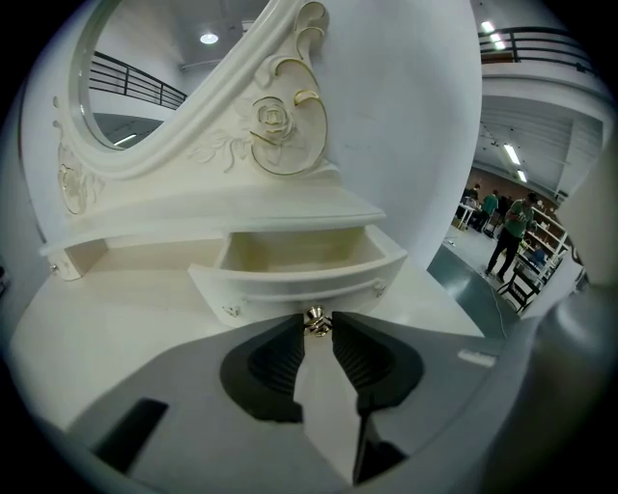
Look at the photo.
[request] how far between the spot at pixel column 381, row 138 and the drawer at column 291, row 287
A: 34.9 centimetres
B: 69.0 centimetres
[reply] A
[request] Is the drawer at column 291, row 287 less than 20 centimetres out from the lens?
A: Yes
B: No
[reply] A
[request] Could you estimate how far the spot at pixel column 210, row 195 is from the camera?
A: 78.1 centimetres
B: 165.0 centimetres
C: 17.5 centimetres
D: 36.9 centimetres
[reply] C
